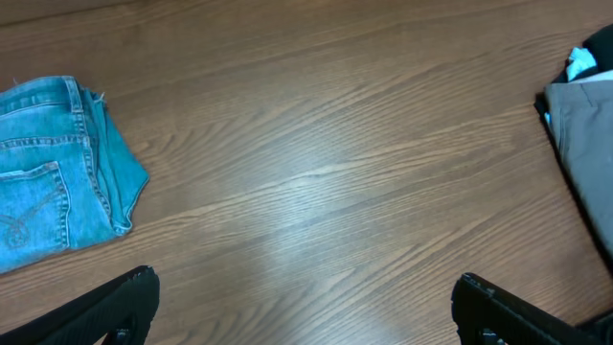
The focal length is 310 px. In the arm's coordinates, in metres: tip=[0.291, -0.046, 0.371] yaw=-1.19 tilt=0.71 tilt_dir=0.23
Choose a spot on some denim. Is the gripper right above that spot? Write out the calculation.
Denim: at (75, 177)
Where the gripper would land: (272, 258)
Offset right in the image ~ -0.264 m
Offset up in the image ~ 0.100 m
Image right, in the arm's axes = (cos(yaw), sin(yaw)) = (cos(-1.19), sin(-1.19)) = (0.372, -0.928)
Image up, in the arm's axes = (-sin(yaw), cos(yaw)) = (0.928, 0.372)
Move = offset right * image right + offset up * image up = -0.264 * (0.372, -0.928) + 0.100 * (0.928, 0.372) = (-0.005, 0.282) m
Goal = tip + move = (0.291, -0.046) + (-0.005, 0.282) = (0.286, 0.236) m
Distance to move = sqrt((-0.005)**2 + 0.282**2) = 0.282 m
Lined up (within 0.02 m)? 0.282 >= 0.02, so no
